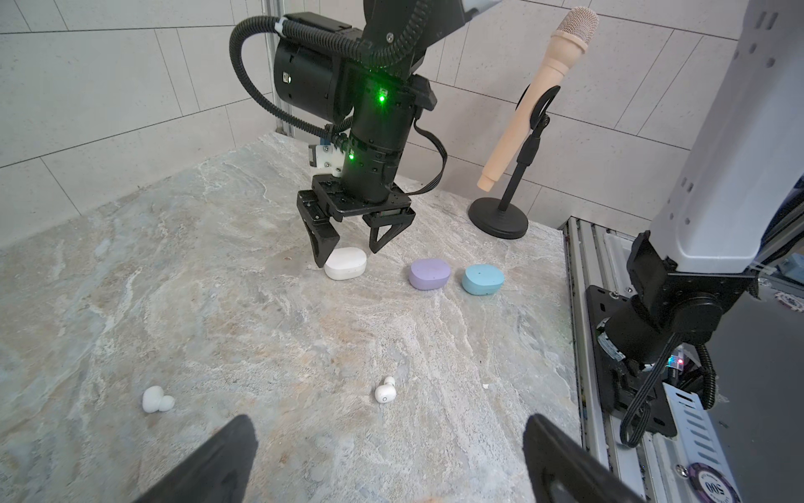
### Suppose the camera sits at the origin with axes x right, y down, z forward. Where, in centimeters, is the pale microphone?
(23.3, -27.1, 35.8)

